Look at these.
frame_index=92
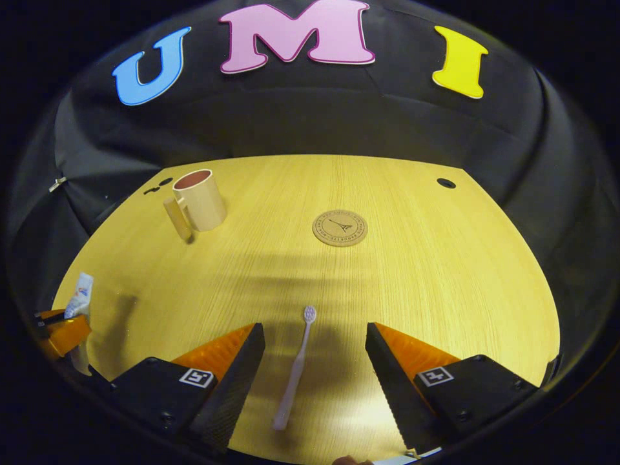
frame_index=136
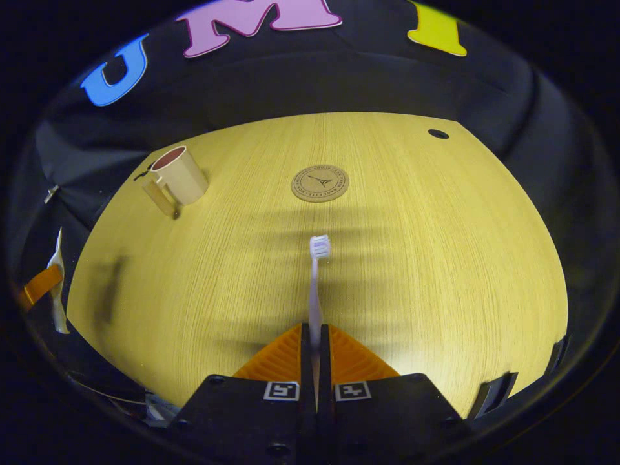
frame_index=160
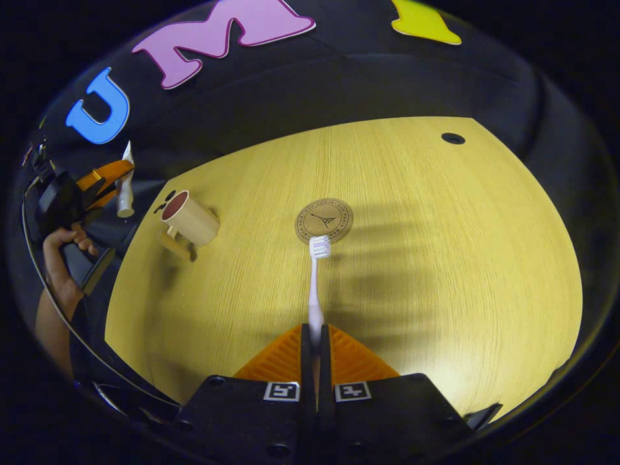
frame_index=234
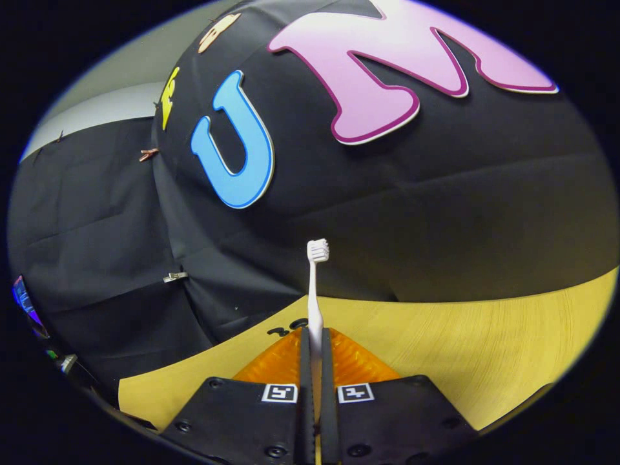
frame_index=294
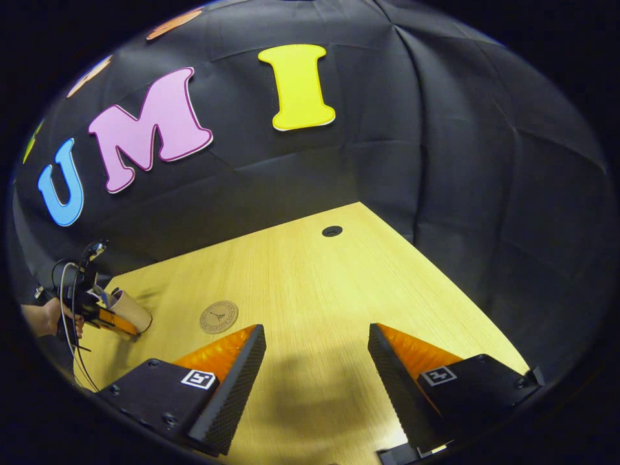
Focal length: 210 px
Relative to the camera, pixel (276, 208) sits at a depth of 23 inches.
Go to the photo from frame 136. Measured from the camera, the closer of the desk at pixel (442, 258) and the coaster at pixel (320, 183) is the desk.
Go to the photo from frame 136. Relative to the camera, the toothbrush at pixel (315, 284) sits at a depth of 6 inches.
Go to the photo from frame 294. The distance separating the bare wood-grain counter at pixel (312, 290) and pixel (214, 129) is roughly 19 inches.
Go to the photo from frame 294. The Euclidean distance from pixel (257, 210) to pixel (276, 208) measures 2 inches.
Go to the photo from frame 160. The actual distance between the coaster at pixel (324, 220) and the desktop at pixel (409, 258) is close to 6 inches.
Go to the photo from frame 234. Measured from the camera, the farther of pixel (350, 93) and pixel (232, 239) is pixel (232, 239).
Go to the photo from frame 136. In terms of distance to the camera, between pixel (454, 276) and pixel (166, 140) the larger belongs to pixel (166, 140).
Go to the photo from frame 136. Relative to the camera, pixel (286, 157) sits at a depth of 15 inches.
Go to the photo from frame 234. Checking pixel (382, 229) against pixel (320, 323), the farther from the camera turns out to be pixel (382, 229).
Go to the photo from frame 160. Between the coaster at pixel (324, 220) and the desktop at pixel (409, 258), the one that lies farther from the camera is the coaster.
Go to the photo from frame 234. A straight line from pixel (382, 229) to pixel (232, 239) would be 18 inches long.
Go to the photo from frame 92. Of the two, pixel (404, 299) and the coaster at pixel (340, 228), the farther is the coaster at pixel (340, 228).
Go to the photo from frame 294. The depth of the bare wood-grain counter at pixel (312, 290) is 14 inches.
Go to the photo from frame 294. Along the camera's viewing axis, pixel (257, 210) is 23 inches out.
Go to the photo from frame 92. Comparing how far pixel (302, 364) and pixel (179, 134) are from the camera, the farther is pixel (179, 134).
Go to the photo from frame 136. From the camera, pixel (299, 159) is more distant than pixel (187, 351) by 7 inches.
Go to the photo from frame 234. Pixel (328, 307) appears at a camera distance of 18 inches.
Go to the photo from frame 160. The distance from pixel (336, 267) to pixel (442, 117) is 21 inches.
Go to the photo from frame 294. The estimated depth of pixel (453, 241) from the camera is 20 inches.
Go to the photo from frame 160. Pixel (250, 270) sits 12 inches from the camera.
